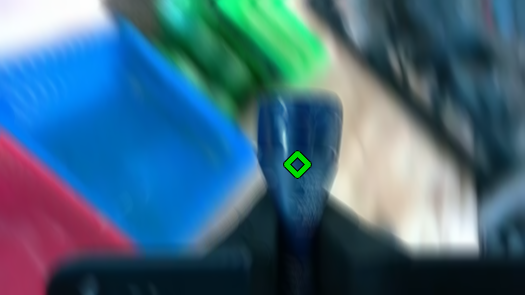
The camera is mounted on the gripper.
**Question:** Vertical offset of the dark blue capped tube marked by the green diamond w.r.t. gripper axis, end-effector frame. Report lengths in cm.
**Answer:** 2.5 cm up

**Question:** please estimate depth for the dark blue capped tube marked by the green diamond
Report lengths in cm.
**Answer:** 7.6 cm

